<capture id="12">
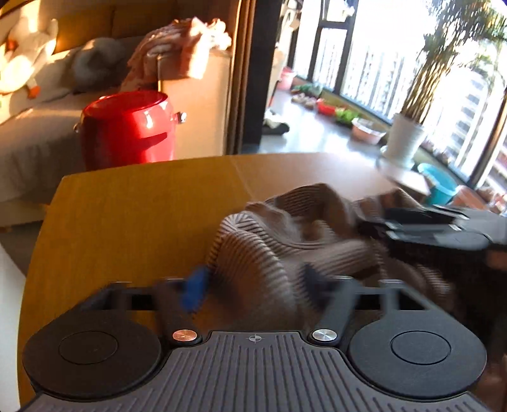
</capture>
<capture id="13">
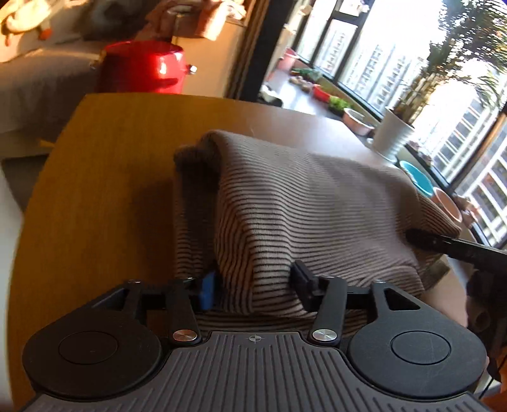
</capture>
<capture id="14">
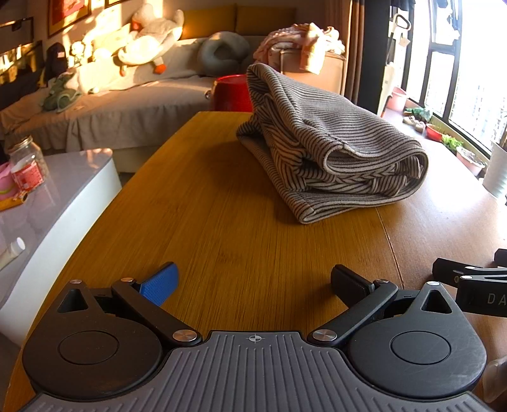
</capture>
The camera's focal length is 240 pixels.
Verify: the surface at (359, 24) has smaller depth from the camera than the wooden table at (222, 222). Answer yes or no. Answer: no
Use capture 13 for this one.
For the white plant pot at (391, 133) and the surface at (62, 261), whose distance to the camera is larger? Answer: white plant pot at (391, 133)
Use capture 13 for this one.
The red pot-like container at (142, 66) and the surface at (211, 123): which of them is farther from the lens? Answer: red pot-like container at (142, 66)
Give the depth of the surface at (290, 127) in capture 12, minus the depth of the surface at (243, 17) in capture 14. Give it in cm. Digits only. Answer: 81.8
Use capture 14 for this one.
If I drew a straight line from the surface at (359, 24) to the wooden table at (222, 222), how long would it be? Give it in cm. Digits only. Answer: 112.1
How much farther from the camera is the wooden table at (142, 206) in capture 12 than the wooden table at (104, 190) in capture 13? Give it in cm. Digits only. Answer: 6.1
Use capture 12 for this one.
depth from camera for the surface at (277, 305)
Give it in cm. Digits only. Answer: 12.2
